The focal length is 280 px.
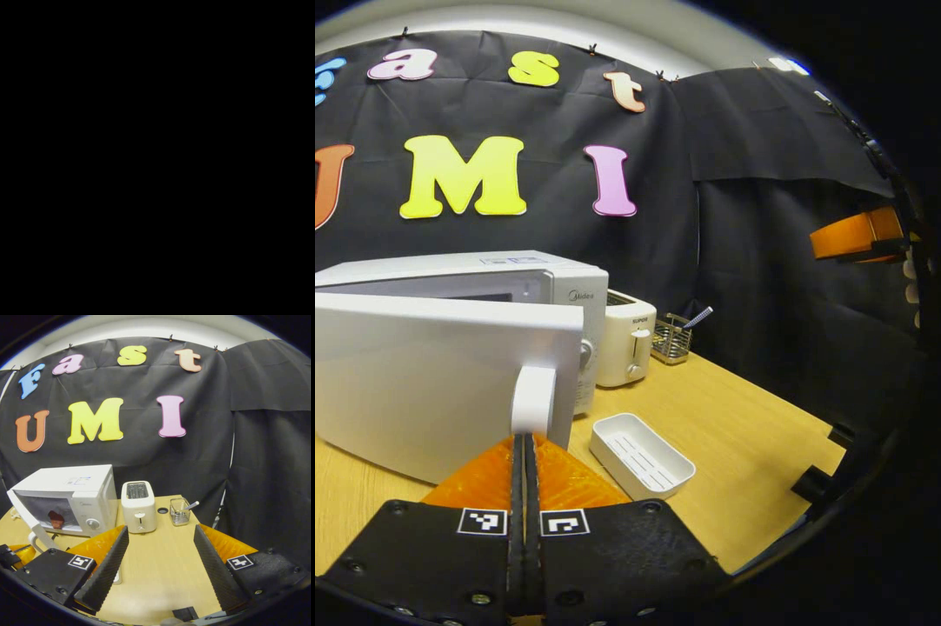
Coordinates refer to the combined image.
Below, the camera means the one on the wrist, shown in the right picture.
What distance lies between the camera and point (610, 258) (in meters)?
0.889

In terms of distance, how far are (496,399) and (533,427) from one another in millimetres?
47

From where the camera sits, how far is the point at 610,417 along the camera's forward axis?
356 millimetres

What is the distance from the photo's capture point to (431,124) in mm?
445

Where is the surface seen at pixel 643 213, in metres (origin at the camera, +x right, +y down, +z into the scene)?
(0.075, -0.392, 0.934)

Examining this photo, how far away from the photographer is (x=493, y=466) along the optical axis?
0.305ft

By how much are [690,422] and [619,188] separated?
0.806 meters

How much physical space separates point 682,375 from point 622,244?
0.536 meters

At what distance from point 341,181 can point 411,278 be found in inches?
22.44

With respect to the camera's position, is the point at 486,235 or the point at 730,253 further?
the point at 730,253

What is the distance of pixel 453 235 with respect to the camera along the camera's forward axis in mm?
579

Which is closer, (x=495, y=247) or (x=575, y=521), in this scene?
(x=575, y=521)

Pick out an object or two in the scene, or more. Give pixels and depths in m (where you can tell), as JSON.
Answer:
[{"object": "white ribbed tray", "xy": [644, 454], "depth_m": 0.320}, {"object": "white microwave", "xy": [464, 288], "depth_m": 0.250}, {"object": "wire basket", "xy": [669, 337]}, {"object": "white toaster", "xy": [626, 339], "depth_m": 0.467}]

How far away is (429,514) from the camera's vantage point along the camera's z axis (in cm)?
4.7

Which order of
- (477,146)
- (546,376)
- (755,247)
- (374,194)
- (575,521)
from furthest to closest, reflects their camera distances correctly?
1. (755,247)
2. (477,146)
3. (374,194)
4. (546,376)
5. (575,521)

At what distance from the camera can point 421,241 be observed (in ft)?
1.724

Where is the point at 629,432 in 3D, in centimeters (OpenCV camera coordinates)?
(1.4, 18.4, 35.5)

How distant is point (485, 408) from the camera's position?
15.5cm
